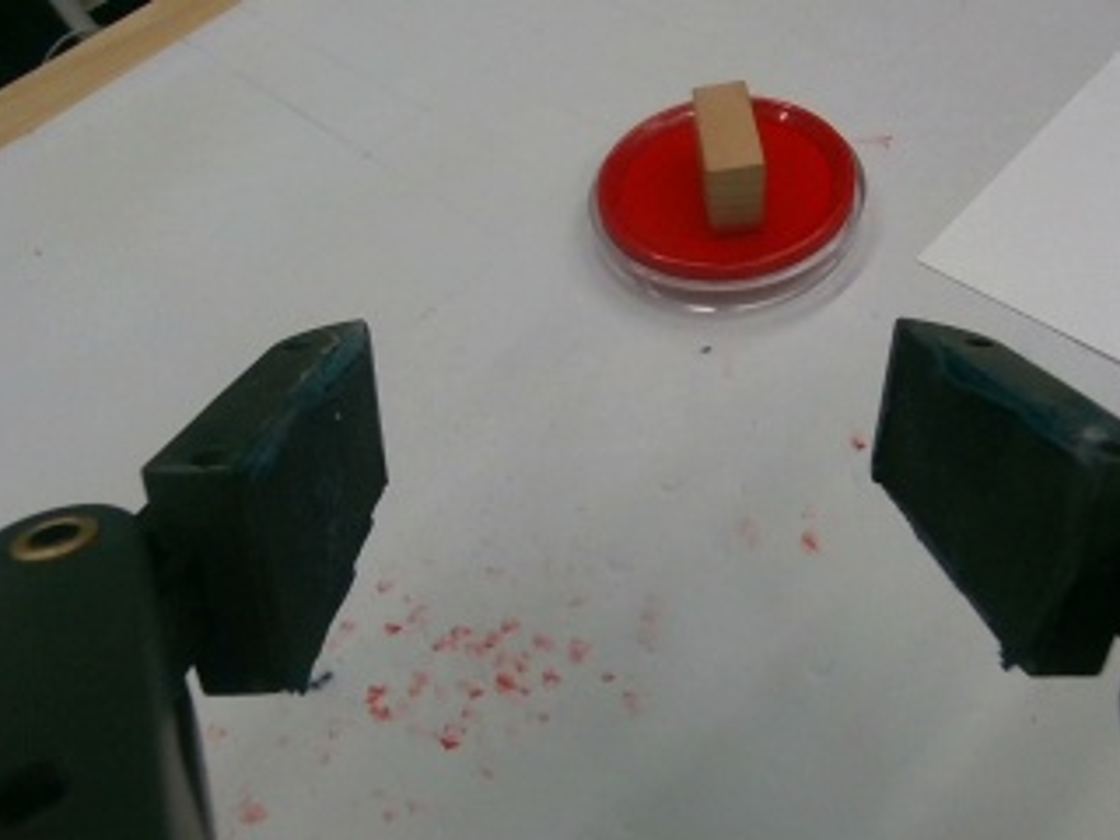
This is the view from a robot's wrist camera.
- Depth-wise, the small light wooden block seen at (733, 166) or the round red dish: which comes first?
[A] the small light wooden block
[B] the round red dish
- A
- the small light wooden block seen at (733, 166) broader than 30 mm
[A] Yes
[B] No
- B
